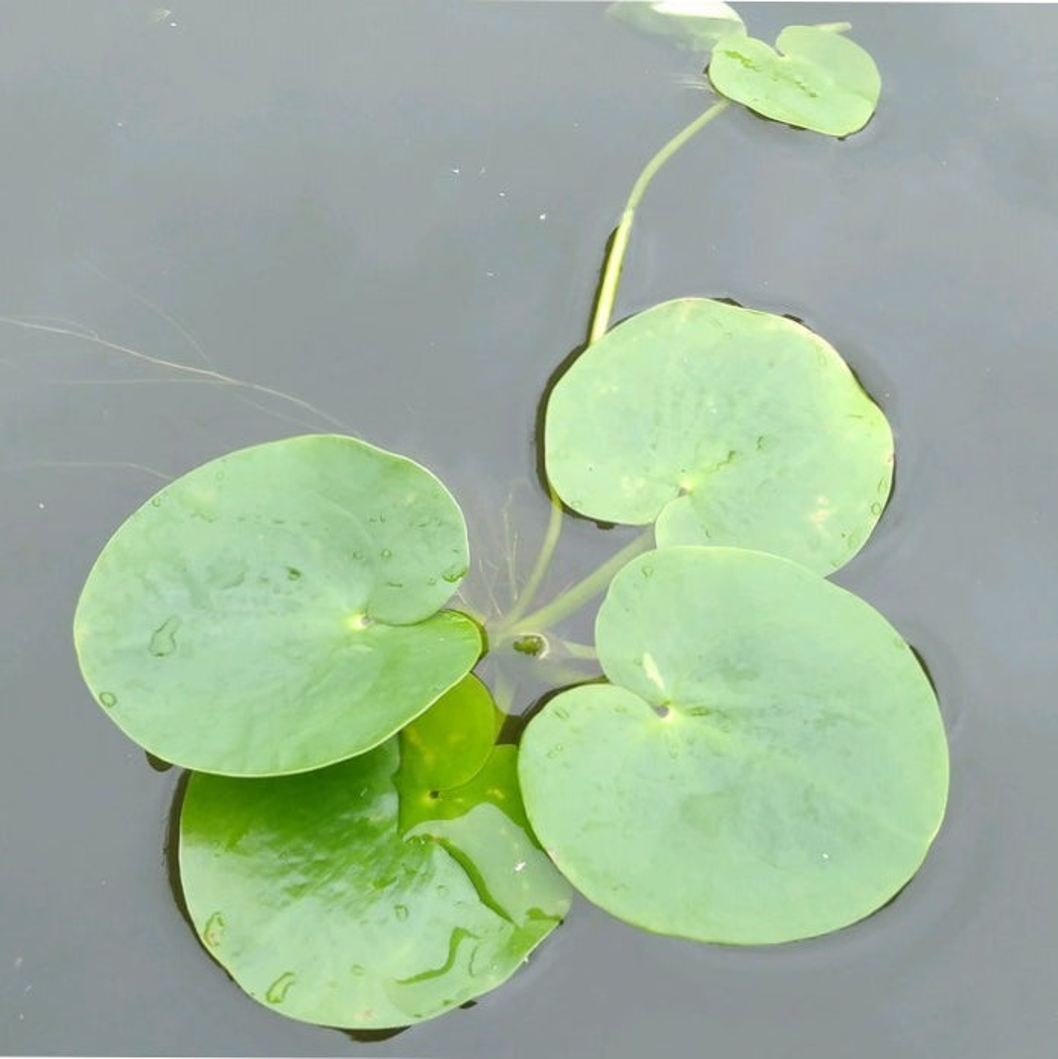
* **depth reading for the plant stem at (x=602, y=327) (cm):** 23
* **the plant stem at (x=602, y=327) major axis length (cm):** 7
